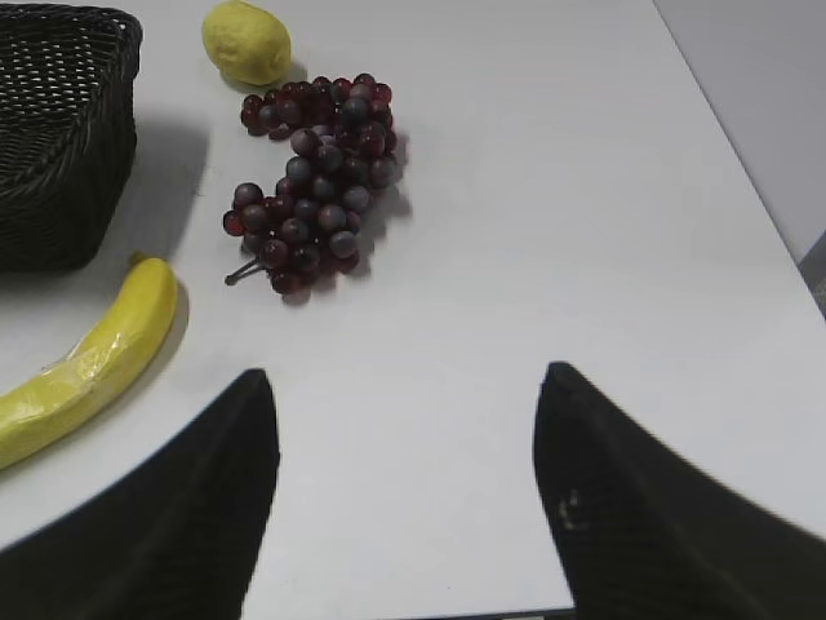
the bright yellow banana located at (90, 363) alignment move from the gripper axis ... left: 7.0 in, then down: 4.6 in
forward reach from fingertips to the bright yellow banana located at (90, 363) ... 8.6 in
